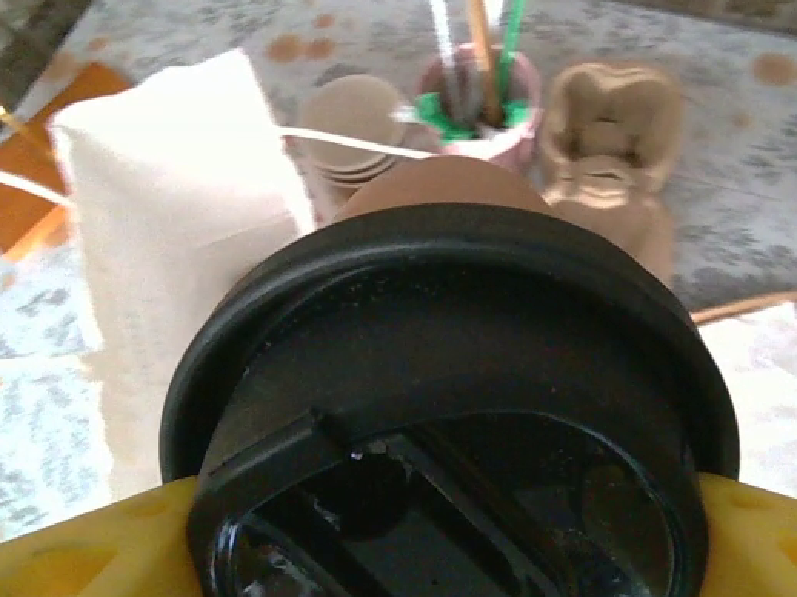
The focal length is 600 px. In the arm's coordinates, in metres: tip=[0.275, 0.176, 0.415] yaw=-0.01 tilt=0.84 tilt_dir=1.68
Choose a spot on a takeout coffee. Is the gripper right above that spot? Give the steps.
Takeout coffee: at (450, 417)
Going straight down, the gripper lands at: (446, 507)
Gap right in the image ≈ 0.005 m
Gap up in the image ≈ 0.008 m
Image right, in the arm's axes = (cos(yaw), sin(yaw)) = (cos(-0.01), sin(-0.01)) = (1.000, -0.010)
Image up, in the arm's axes = (-sin(yaw), cos(yaw)) = (0.010, 1.000)
Move = gap right · image right + gap up · image up = 0.005 · (1.000, -0.010) + 0.008 · (0.010, 1.000) = (0.005, 0.008) m
Goal = tip + move = (0.275, 0.176) + (0.005, 0.008) = (0.280, 0.184) m
Length of the move = √(0.005² + 0.008²) = 0.009 m
Lined up (within 0.02 m)? 0.009 < 0.02, so yes
